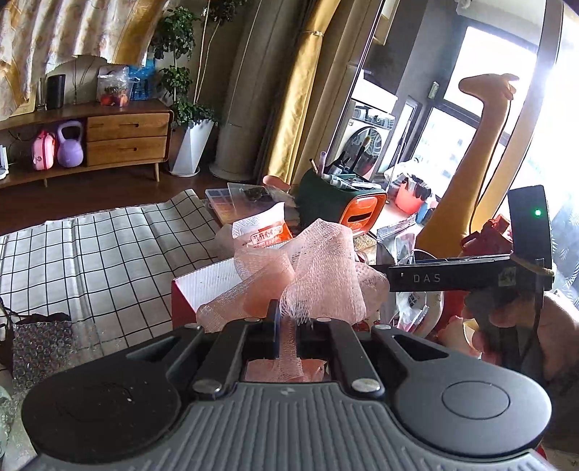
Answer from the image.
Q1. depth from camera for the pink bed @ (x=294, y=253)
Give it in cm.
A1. I can't see the pink bed here.

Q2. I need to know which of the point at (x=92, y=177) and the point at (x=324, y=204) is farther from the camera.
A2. The point at (x=92, y=177)

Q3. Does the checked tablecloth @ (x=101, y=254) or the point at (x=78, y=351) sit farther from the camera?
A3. The checked tablecloth @ (x=101, y=254)

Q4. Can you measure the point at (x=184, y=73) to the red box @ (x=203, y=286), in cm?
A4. Approx. 161.4 centimeters

